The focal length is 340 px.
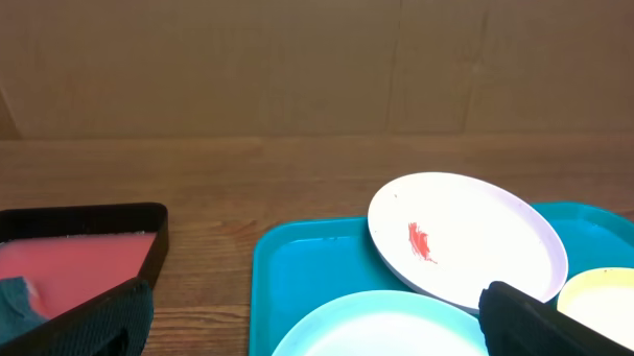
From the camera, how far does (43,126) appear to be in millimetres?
597

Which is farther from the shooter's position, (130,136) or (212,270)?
(130,136)

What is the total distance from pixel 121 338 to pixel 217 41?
53.9cm

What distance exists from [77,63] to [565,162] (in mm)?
799

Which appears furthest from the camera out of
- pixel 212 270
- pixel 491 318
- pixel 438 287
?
pixel 212 270

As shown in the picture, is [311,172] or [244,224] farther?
[311,172]

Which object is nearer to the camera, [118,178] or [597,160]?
[118,178]

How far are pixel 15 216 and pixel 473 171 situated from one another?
0.567 metres

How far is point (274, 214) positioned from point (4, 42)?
0.521m

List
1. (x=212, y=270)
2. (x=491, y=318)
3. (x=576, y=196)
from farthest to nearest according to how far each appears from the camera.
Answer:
(x=576, y=196) > (x=212, y=270) > (x=491, y=318)

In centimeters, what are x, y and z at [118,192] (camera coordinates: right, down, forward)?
(-26.5, 1.9, 45.0)

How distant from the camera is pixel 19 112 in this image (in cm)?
58.2

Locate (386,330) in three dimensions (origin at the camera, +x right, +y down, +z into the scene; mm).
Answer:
(55, 121, 268)

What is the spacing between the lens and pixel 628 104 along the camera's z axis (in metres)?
0.626

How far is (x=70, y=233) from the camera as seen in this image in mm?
356

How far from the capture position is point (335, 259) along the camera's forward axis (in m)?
0.340

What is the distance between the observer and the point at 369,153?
55.3 centimetres

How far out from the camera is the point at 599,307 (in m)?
0.287

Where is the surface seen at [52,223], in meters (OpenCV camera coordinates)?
(-0.274, 0.048, 0.349)

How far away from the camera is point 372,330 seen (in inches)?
10.52

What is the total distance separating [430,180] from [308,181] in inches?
6.47

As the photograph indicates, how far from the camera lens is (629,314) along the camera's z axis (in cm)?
28.3

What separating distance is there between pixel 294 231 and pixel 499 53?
477 millimetres
